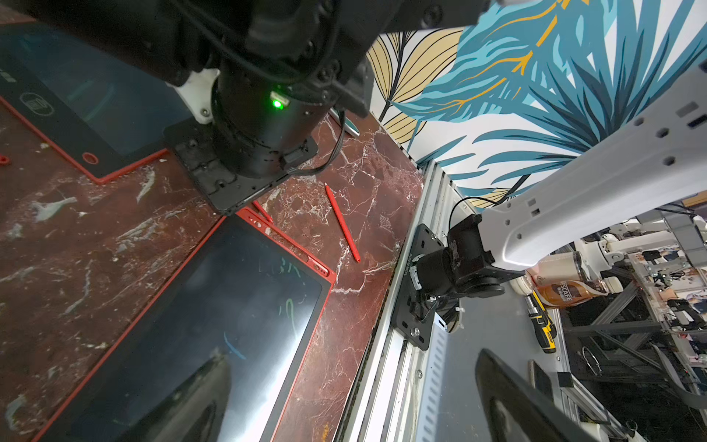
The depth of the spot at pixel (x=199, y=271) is 23 centimetres.
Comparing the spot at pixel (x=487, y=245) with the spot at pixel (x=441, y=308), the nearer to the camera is the spot at pixel (x=487, y=245).
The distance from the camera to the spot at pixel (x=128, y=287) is 20 centimetres.
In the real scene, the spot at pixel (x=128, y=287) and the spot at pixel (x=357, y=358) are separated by 23 centimetres, point to point.
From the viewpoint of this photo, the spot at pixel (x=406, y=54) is 50 centimetres away.
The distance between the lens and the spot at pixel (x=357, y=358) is 30 centimetres.
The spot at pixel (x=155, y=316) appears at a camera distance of 20 centimetres.
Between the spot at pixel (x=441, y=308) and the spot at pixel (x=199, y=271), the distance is 35 centimetres.
